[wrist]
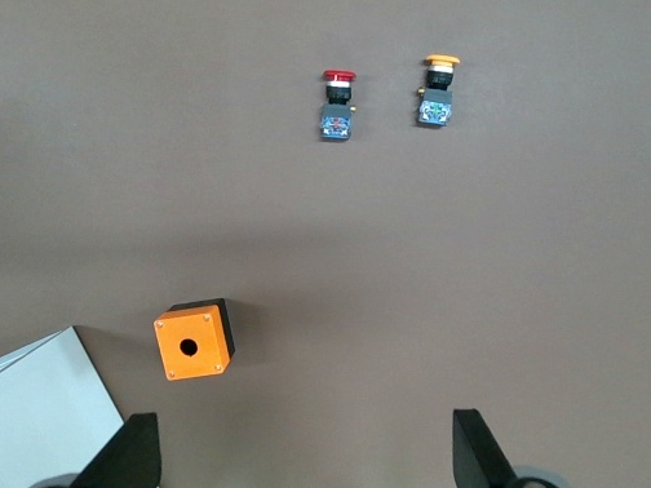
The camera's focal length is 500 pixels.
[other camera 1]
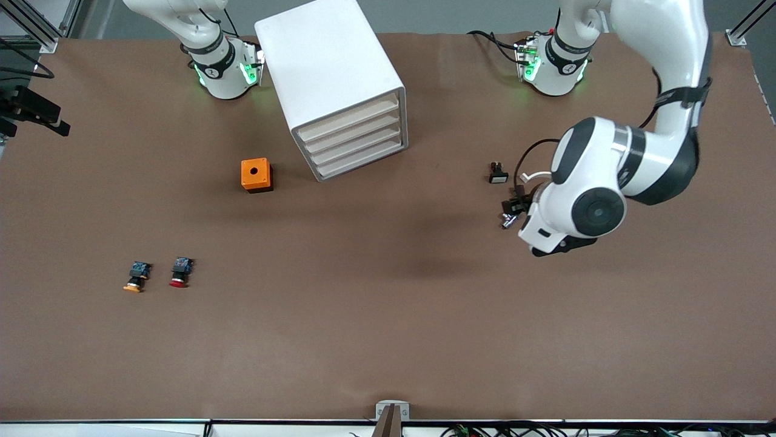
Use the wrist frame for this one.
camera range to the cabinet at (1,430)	50.4 centimetres
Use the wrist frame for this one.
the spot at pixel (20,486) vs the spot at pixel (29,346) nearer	The spot at pixel (20,486)
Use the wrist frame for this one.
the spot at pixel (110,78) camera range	61.2 centimetres
